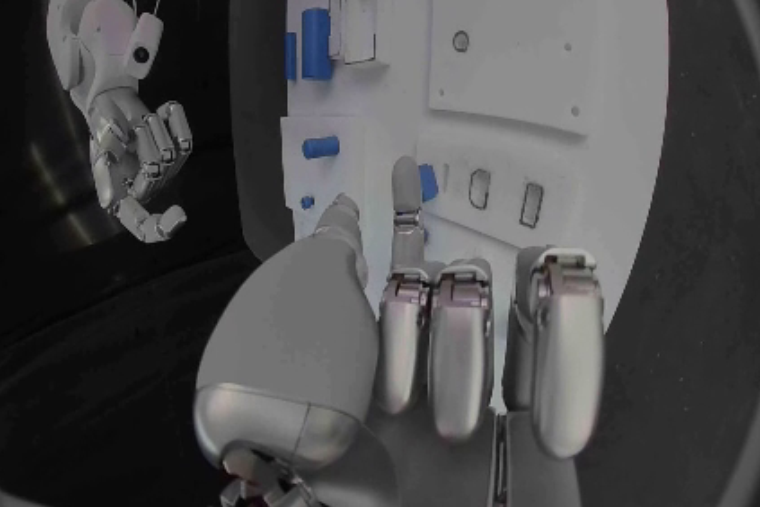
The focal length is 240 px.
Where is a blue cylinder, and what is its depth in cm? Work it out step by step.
Pixel: (317, 22)
Endpoints: (317, 9), (317, 80)
Size in pixels = 80 − 9 = 71 px
Real size ≈ 6.2 cm
Depth = focal length × real size ÷ size in pixels = 240 × 6.2 ÷ 71 = 21.0 cm
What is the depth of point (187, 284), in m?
0.717
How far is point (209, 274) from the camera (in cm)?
78.4
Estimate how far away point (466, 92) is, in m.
0.152
